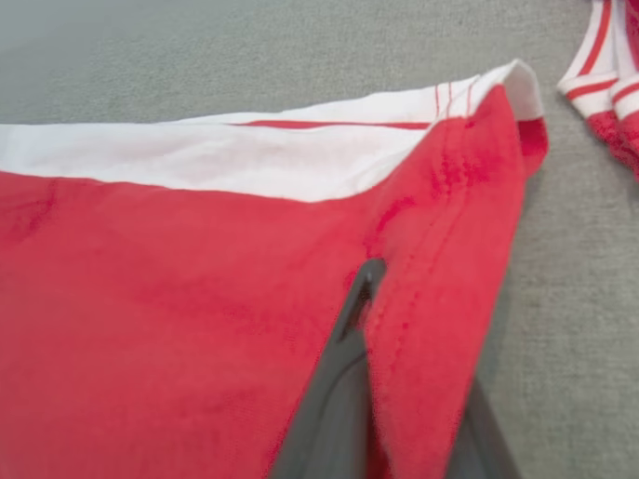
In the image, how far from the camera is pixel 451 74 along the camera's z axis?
0.588ft

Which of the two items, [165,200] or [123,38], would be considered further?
[123,38]

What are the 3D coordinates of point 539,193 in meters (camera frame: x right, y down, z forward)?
(0.067, -0.015, 0.133)

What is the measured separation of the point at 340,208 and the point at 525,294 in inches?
2.40

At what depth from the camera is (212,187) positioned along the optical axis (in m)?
0.17

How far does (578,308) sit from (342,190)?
0.261ft

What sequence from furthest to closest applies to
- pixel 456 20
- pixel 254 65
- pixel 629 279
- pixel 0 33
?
pixel 0 33
pixel 254 65
pixel 456 20
pixel 629 279

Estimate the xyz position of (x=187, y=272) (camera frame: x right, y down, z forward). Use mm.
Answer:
(-40, 10, 152)

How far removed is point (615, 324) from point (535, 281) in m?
0.02

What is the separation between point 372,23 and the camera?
22.4cm

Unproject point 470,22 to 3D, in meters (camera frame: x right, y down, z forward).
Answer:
(0.067, -0.098, 0.198)

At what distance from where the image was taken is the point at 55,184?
192 millimetres

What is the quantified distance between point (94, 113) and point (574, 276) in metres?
0.24

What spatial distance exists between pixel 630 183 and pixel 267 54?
17.8 centimetres

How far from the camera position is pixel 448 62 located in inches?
7.27

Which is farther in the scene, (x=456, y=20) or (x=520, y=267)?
(x=456, y=20)

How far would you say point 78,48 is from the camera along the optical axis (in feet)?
1.05

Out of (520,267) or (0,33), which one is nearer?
(520,267)

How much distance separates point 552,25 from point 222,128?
0.14 meters

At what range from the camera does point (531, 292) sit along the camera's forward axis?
0.12 metres

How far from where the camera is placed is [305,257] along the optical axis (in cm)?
13.6

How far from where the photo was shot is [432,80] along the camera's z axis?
0.594 feet

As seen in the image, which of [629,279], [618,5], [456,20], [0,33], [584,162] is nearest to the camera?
[629,279]
